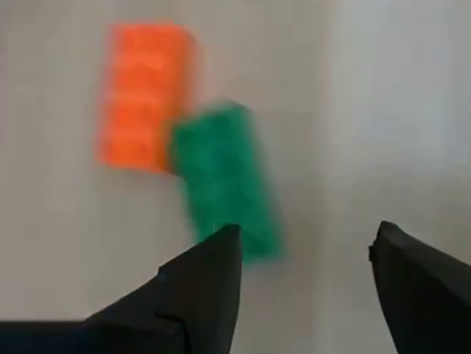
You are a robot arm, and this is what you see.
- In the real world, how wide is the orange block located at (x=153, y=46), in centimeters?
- 3.3 centimeters
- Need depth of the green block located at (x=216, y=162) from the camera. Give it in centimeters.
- 15.9 centimeters
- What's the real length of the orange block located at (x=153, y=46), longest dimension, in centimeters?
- 6.1 centimeters
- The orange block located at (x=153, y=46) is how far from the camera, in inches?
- 6.6 inches
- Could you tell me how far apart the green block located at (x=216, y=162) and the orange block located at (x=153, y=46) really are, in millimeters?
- 57 millimeters
